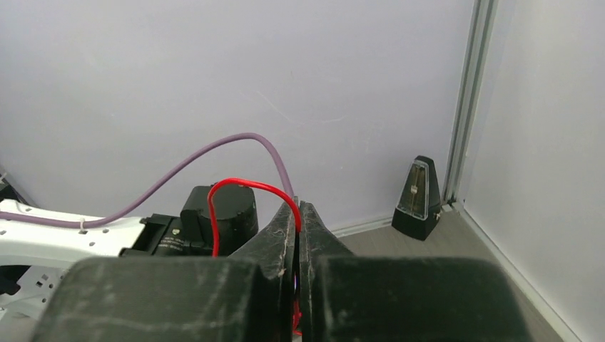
Q: Which has more distance from the camera: the surface at 40,240 or the surface at 389,213?
A: Farther: the surface at 389,213
Q: Please report the distance between the lens and the surface at 110,17.
A: I'd say 51 centimetres.
Q: How much farther off is the surface at 357,53 than the surface at 589,30?
A: Roughly 18 centimetres.
Q: How far is the surface at 173,133 from where the picture was taken?
A: Maybe 65 centimetres.
Q: Would you say the surface at 193,203 lies more than 23 centimetres from where the camera is?
A: yes
